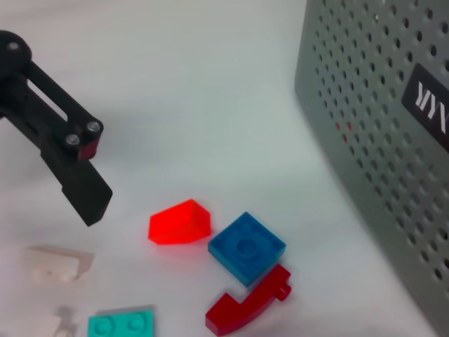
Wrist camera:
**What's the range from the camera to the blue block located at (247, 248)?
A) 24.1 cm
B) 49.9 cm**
A)

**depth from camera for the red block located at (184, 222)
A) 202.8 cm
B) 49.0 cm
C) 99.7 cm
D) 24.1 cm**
D)

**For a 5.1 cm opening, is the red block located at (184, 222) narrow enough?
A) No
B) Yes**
B)

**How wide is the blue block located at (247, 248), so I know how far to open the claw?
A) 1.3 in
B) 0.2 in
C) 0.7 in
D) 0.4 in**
A)

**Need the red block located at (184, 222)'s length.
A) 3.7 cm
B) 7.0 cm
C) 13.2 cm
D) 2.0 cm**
A)

